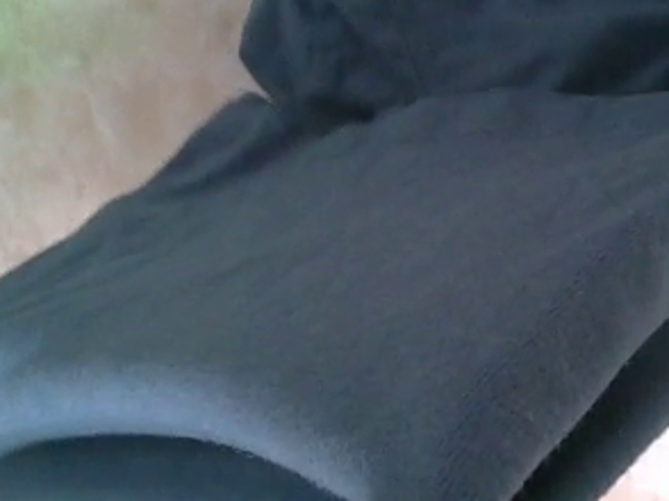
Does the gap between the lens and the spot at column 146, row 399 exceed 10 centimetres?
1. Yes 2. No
1.

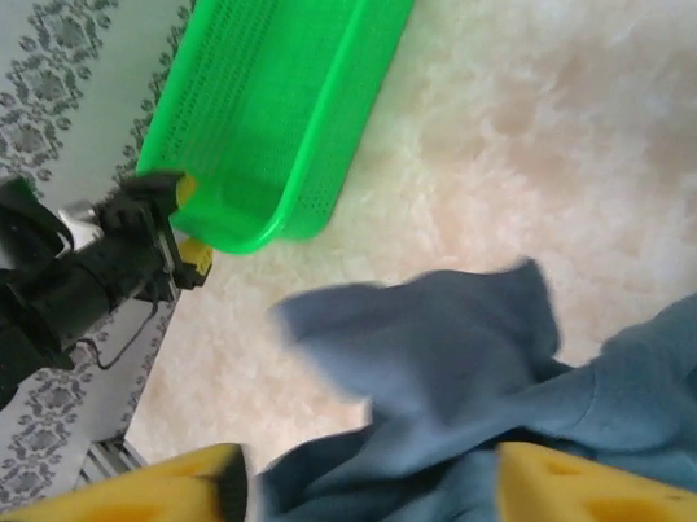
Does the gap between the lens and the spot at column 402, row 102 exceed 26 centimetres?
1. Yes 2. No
1.

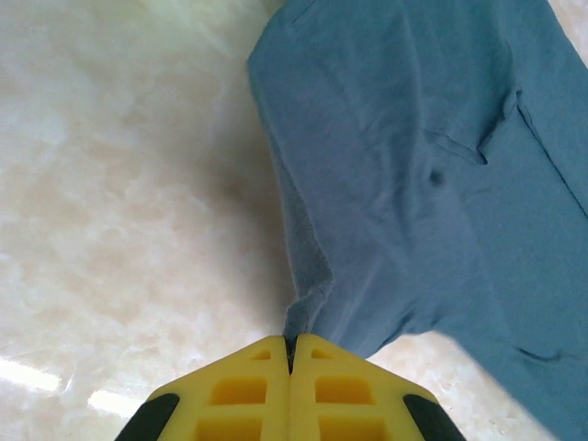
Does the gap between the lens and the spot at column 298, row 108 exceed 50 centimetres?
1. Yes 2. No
2.

